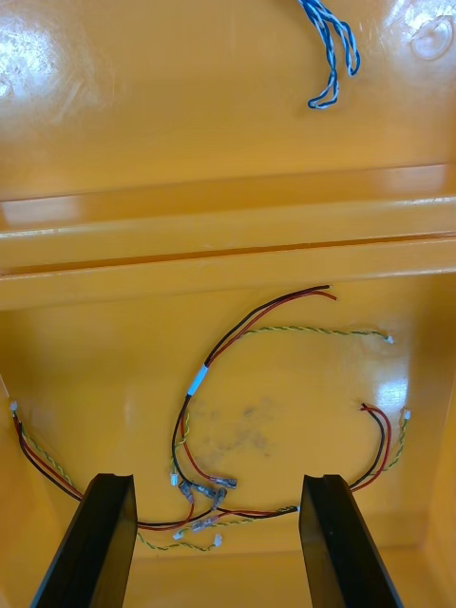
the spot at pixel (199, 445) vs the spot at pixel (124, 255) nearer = The spot at pixel (124, 255)
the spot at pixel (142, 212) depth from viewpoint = 15 cm
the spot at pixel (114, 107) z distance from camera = 18 cm
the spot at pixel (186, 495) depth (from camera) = 28 cm
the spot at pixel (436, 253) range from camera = 14 cm
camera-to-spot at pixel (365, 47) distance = 17 cm
